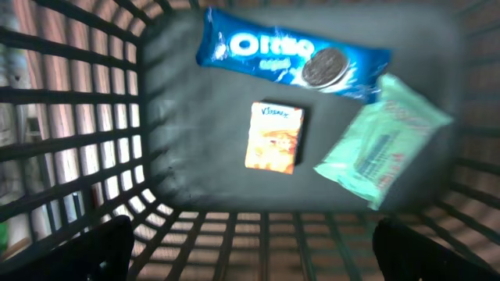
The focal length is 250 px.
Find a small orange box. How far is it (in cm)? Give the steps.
Position in the image: (273, 136)
Opposite edges: (269, 169), (278, 103)
Apparent size = sqrt((278 - 269)^2 + (169 - 103)^2) = 67 px
True size: about 7.1 cm
Depth = focal length * true size / apparent size = 250 * 7.1 / 67 = 26.5 cm
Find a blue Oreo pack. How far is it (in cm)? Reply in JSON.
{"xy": [289, 58], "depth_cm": 26.7}
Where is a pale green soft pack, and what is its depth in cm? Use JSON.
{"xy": [383, 144], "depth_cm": 27.1}
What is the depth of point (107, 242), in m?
0.08
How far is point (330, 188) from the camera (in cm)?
29.8
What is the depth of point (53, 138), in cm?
18.4
